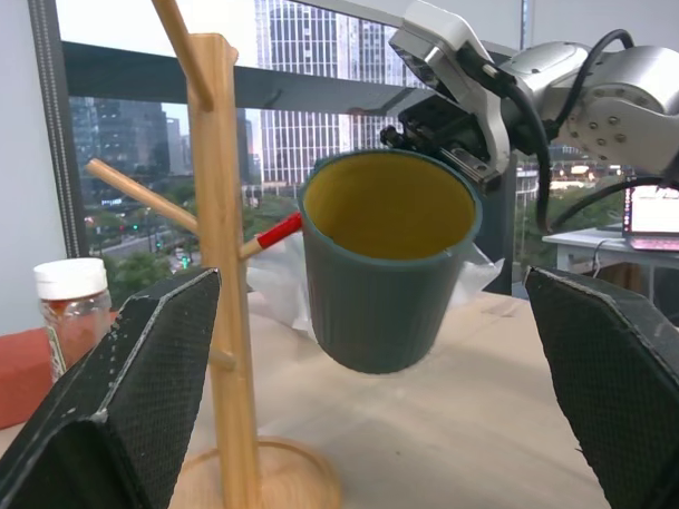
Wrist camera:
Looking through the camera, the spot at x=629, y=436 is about 6.4 cm away.
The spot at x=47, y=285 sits 33.1 cm from the camera.
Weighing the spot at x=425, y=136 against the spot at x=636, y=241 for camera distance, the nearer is the spot at x=425, y=136.
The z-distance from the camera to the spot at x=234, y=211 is 23.6 cm.
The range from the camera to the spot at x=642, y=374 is 6.2 cm.
